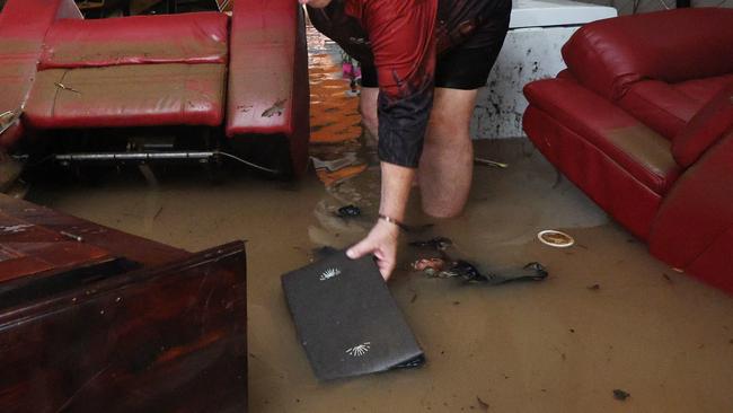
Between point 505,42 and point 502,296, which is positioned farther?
point 505,42

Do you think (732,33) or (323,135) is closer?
(732,33)

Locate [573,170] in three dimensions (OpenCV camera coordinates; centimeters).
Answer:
(64, -11, 184)

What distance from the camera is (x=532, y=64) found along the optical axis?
8.20 feet

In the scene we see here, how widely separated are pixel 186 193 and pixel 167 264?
4.39 ft

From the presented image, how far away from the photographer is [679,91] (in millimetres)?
1749

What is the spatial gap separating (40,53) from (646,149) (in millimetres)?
1868

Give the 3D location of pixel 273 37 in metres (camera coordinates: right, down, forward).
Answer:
(-0.30, -0.54, 1.91)

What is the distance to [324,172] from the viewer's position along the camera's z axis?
7.36 feet

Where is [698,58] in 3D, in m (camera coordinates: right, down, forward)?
(1.07, -0.48, 1.93)

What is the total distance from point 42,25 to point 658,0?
9.46 feet

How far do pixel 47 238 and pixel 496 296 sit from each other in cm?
100

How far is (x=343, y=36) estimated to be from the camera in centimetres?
164

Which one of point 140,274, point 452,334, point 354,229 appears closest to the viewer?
point 140,274

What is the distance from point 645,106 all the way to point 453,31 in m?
0.60

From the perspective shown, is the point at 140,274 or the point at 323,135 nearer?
the point at 140,274

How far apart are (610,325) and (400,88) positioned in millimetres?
721

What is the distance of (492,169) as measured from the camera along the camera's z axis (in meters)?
2.27

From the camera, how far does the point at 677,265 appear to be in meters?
1.50

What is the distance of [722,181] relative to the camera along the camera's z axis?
1353 millimetres

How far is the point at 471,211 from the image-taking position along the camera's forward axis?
193 cm

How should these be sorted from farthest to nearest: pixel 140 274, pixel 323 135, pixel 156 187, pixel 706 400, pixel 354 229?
pixel 323 135, pixel 156 187, pixel 354 229, pixel 706 400, pixel 140 274

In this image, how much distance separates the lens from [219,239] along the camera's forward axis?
177 cm
